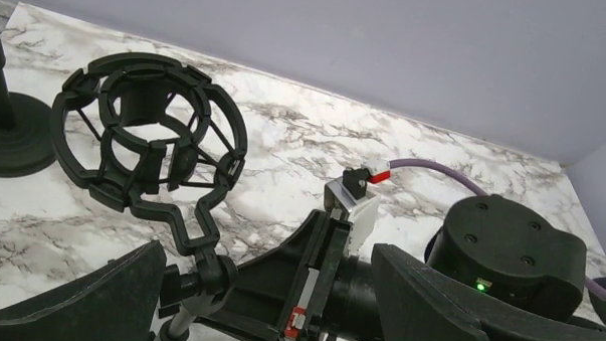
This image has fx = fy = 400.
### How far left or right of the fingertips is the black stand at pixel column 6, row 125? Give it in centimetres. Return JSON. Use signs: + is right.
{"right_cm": -29.5}

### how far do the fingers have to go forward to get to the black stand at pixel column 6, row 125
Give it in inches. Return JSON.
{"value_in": 10.0}

